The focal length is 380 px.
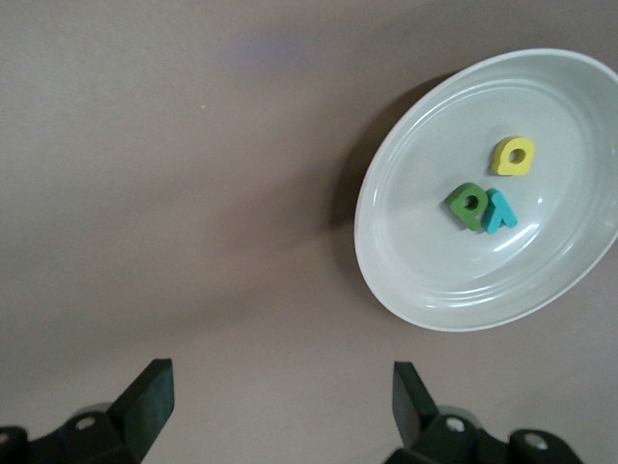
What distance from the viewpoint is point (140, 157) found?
0.735 feet

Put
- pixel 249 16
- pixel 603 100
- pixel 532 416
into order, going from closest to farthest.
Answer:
pixel 249 16 → pixel 603 100 → pixel 532 416

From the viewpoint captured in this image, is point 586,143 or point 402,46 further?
point 586,143

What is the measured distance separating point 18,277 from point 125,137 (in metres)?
0.125

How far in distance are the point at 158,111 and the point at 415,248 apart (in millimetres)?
192

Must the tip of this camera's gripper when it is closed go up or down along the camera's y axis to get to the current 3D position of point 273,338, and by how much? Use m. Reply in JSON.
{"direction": "down", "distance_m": 0.025}

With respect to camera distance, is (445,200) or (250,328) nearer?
(445,200)

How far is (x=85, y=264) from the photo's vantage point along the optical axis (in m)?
0.250

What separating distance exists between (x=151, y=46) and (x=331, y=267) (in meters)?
0.179

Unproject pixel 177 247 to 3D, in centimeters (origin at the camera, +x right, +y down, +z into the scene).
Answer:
(-9.1, 1.0, 25.4)

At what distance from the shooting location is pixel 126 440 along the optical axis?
0.112 metres

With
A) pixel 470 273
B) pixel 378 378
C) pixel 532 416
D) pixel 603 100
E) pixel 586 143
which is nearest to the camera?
pixel 603 100

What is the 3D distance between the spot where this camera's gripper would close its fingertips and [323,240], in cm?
11.8

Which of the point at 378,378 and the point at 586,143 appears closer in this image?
the point at 586,143

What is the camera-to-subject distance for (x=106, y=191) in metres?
0.231

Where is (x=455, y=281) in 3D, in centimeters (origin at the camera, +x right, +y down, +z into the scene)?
(11.3, 3.8, 29.2)

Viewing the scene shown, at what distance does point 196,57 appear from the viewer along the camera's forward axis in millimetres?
205

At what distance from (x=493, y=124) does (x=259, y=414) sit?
0.303m

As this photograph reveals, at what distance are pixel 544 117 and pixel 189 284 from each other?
264 mm

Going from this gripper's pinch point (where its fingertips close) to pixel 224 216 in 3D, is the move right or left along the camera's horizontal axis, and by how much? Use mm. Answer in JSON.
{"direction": "left", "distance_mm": 47}

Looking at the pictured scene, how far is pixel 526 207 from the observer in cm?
27.3

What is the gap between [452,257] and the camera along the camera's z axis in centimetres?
28.2

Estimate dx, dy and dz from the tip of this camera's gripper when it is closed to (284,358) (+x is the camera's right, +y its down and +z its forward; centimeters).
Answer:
(-1.2, 4.4, 14.8)

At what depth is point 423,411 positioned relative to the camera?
0.114m

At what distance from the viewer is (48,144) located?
21.4 centimetres

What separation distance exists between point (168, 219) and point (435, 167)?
179mm

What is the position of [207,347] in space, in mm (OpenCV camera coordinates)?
(-83, 90, 295)
